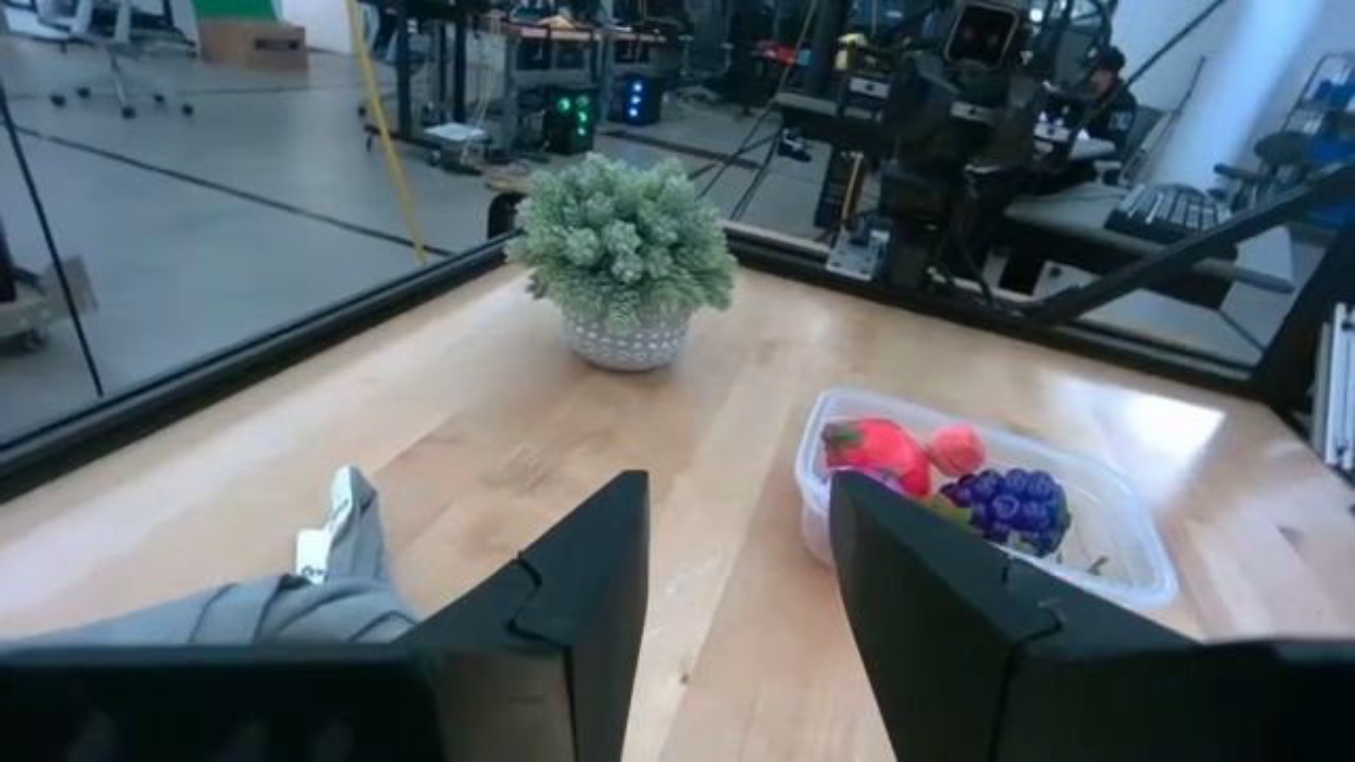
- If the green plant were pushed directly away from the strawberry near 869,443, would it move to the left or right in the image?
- Left.
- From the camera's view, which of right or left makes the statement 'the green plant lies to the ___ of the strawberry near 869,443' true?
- Left.
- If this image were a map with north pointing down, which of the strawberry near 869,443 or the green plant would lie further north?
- The strawberry.
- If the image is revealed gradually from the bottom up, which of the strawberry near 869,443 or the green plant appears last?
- The green plant.
